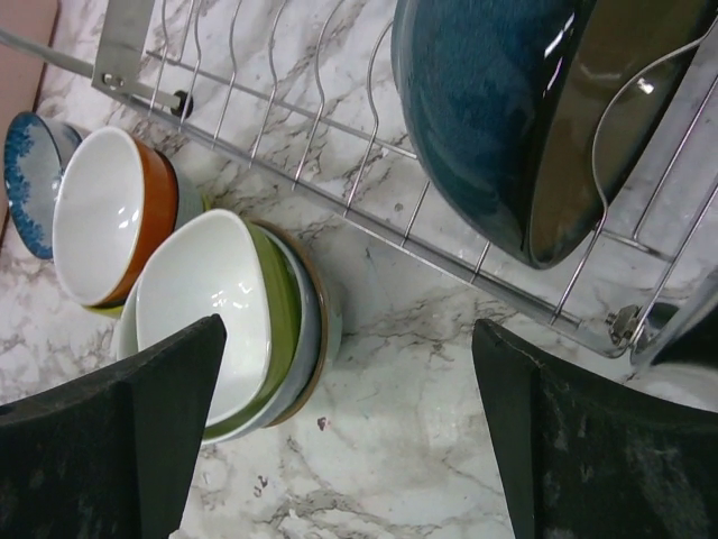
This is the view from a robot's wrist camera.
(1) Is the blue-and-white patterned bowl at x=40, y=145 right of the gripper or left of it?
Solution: Left
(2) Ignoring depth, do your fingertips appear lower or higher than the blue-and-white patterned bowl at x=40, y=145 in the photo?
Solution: Lower
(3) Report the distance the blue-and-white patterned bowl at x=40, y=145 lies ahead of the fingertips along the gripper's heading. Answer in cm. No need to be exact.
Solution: 25 cm
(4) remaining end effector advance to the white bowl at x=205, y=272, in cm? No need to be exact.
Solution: 9 cm
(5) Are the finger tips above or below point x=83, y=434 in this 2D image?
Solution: Above
